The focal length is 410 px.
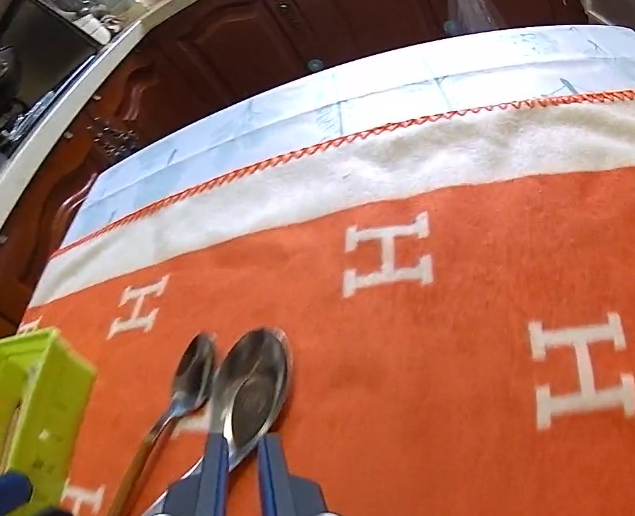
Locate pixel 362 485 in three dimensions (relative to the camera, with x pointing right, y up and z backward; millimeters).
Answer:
(21, -86, -138)

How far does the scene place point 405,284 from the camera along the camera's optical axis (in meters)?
0.188

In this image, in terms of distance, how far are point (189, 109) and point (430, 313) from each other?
3.116 feet

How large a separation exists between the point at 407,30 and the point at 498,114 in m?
0.808

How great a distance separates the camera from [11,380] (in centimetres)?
25.7

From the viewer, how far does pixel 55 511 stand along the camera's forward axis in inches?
3.93

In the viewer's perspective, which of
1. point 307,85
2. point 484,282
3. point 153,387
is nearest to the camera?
point 484,282

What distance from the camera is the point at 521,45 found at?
0.952 feet

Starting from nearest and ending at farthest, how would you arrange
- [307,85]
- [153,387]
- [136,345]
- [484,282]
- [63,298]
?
[484,282]
[153,387]
[136,345]
[63,298]
[307,85]

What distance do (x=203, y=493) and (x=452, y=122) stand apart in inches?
9.92

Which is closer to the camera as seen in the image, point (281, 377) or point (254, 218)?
point (281, 377)

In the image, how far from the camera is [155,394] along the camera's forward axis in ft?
0.677

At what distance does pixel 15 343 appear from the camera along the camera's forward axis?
0.787 ft

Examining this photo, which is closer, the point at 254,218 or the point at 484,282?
the point at 484,282

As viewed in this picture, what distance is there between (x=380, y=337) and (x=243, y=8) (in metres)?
0.949

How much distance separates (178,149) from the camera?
0.406 metres

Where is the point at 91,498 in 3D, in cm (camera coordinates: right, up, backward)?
(-12.8, -13.7, -17.6)

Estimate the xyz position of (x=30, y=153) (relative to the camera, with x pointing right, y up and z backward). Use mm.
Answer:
(-402, 177, -470)

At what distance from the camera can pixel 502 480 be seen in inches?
4.72

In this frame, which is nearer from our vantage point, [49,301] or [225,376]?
[225,376]

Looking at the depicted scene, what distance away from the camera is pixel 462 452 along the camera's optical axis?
13.3cm

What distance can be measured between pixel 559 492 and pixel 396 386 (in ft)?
0.266

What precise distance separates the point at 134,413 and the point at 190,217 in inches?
6.10
